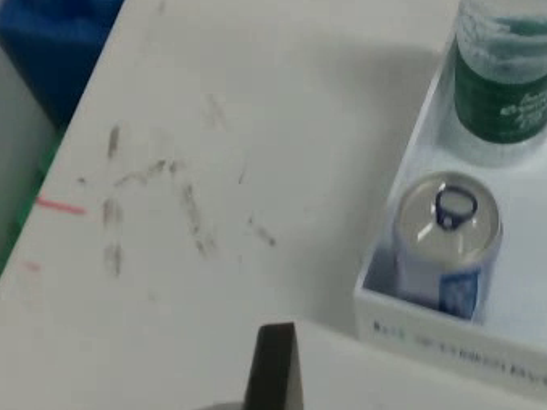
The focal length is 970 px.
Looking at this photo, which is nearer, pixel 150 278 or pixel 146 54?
pixel 150 278

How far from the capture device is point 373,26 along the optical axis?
2.155 feet

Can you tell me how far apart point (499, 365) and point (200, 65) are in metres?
0.288

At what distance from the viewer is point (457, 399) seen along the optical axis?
1.765 ft

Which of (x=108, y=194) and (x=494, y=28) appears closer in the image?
(x=494, y=28)

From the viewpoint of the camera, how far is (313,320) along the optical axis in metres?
0.569

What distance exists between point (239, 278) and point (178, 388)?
0.074 metres

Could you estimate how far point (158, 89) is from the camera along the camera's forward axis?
0.655 metres

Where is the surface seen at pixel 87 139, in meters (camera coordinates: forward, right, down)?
(0.644, -0.119, -0.042)

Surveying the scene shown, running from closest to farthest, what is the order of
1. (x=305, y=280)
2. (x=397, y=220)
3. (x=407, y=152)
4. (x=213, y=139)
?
(x=397, y=220) < (x=407, y=152) < (x=305, y=280) < (x=213, y=139)

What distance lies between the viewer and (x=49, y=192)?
2.068ft

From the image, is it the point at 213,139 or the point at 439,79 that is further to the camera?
the point at 213,139

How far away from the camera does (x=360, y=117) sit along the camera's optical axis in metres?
0.627

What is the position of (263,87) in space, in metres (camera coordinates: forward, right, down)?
(0.645, -0.006, -0.077)

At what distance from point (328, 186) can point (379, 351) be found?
0.112 meters

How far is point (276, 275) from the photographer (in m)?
0.585

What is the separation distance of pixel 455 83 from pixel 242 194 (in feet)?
0.494

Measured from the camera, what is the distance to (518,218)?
0.579 m

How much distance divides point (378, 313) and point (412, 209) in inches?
2.98

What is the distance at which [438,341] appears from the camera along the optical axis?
0.506 metres

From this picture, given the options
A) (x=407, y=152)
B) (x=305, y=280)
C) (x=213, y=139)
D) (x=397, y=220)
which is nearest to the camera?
(x=397, y=220)

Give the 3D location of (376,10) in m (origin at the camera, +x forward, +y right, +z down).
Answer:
(0.663, 0.070, -0.132)

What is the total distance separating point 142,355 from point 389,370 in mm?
143
